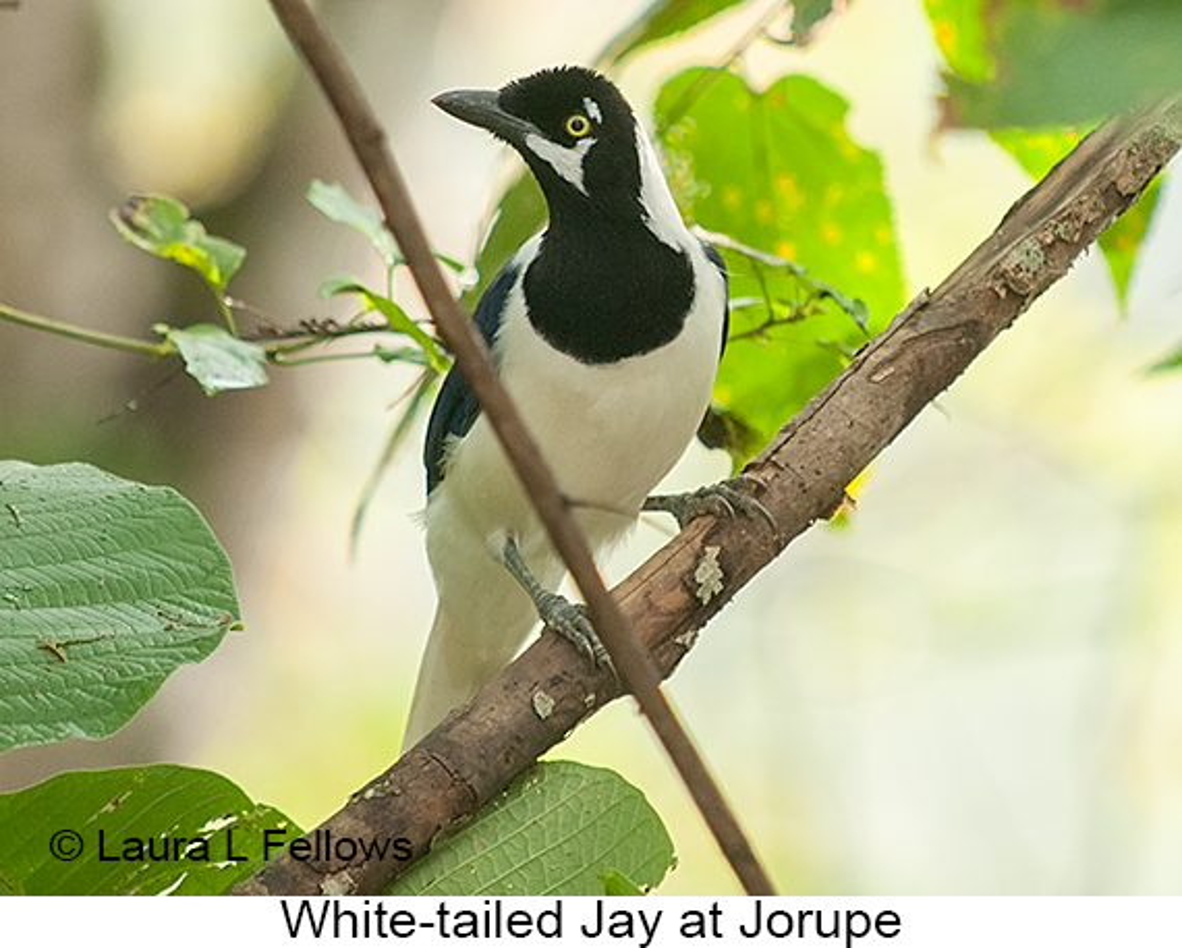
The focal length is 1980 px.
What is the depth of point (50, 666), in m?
0.37
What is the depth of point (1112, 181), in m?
0.47
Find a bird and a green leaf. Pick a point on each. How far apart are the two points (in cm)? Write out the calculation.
Bird: pixel (565, 372), depth ~ 57.0 cm
Green leaf: pixel (782, 235), depth ~ 51.8 cm
Difference across the image ~ 6.7 cm
Depth difference = 57.0 - 51.8 = 5.2 cm
Total distance = sqrt(difference across the image**2 + depth difference**2) = sqrt(6.7**2 + 5.2**2) = 8.5 cm
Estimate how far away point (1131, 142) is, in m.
0.48
